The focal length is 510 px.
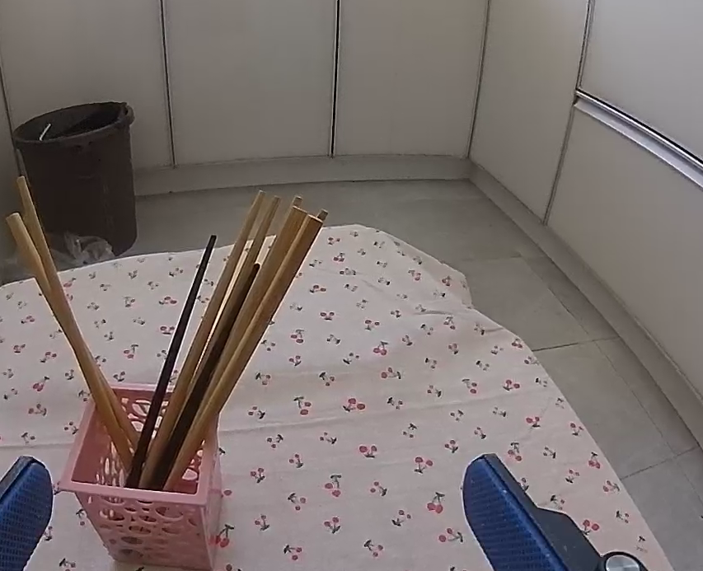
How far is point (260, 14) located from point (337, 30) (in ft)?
0.609

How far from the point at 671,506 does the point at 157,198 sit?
1.292 meters

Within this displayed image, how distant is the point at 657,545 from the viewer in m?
0.313

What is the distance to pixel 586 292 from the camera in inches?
41.17

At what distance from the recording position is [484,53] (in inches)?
48.63

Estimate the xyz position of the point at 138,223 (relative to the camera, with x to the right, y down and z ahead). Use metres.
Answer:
(-0.496, -0.152, 1.121)

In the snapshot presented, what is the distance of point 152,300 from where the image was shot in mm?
483

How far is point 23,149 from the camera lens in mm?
817

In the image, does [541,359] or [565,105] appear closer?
[541,359]

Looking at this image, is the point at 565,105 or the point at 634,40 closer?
the point at 634,40

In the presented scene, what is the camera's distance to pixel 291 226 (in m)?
0.233

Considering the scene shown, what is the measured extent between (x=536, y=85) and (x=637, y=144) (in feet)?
1.102

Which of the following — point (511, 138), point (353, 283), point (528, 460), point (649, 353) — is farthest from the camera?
point (511, 138)

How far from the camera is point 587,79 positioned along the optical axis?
0.899 metres

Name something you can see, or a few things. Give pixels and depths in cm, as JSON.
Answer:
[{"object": "table", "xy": [427, 410], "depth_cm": 41.2}, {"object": "dark waste bin", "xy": [80, 171], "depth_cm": 85.1}, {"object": "pink holder", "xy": [149, 495], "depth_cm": 21.6}, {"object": "white cabinets", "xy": [244, 37], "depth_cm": 105.4}, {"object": "chopsticks", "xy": [254, 312], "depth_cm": 24.4}]

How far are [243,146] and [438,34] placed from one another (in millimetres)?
579

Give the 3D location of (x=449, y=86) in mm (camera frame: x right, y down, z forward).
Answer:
(275, -527, 1269)

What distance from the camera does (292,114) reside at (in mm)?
1205
